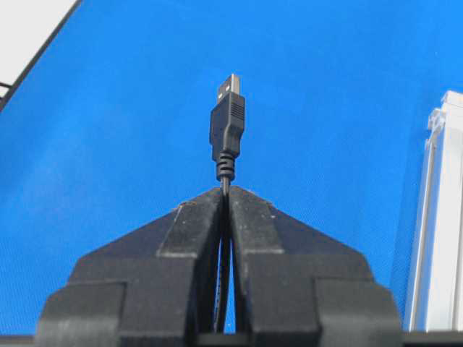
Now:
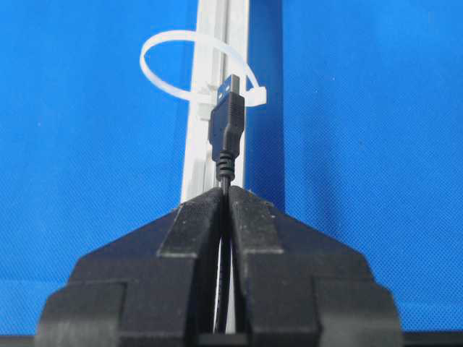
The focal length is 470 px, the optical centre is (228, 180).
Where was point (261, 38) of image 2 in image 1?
out of view
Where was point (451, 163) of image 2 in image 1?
out of view
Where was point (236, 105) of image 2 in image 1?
moved
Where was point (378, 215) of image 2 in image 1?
out of view
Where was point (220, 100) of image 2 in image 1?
moved
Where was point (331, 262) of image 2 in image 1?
on the gripper
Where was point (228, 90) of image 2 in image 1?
moved
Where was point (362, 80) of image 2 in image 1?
out of view
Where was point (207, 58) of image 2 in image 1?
[444, 319]
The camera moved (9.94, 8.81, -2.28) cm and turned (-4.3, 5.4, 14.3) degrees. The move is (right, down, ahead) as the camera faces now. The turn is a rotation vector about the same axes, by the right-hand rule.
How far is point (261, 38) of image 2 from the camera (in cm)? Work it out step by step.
In image 1: out of view, so can't triangulate
Depth ≈ 29.4 cm
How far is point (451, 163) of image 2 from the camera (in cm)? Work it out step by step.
In image 1: out of view, so can't triangulate
Depth ≈ 25.9 cm
